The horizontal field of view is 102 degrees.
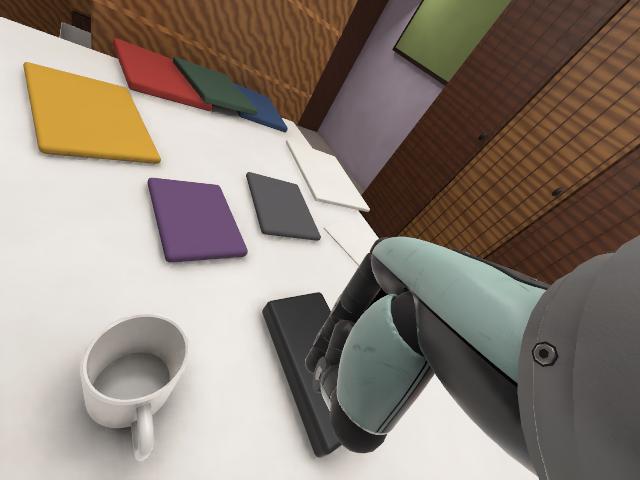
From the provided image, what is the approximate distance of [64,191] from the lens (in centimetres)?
41.1

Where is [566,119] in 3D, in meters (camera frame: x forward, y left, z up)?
(1.486, -1.408, 0.688)

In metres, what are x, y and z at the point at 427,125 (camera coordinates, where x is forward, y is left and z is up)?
(2.104, -0.870, 0.926)

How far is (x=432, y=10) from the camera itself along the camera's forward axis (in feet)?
7.970

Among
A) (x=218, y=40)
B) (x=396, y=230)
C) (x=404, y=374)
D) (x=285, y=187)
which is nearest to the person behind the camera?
(x=404, y=374)

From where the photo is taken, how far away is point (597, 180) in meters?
1.400

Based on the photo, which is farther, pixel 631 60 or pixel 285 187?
pixel 631 60

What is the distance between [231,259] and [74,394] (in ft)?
0.871

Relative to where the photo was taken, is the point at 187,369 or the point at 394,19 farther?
the point at 394,19

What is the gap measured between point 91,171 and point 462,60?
279.7cm

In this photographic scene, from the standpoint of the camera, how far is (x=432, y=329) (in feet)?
0.229

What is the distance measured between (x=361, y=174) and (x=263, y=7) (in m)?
2.299

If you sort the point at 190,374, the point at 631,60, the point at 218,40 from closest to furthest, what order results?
the point at 190,374 → the point at 218,40 → the point at 631,60

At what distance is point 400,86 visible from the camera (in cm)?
274.0

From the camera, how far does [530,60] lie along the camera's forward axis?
161.0 cm

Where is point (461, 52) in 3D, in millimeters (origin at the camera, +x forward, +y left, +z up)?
(2242, -1219, 1616)

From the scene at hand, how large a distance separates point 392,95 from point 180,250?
3.039 m

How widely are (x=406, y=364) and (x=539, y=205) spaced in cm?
200.6

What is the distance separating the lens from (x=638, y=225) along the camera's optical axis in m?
1.296

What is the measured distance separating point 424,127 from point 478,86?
0.426 metres

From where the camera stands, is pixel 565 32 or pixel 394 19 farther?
pixel 394 19

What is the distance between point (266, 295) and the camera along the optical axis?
0.472m

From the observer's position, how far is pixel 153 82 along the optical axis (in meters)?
0.732
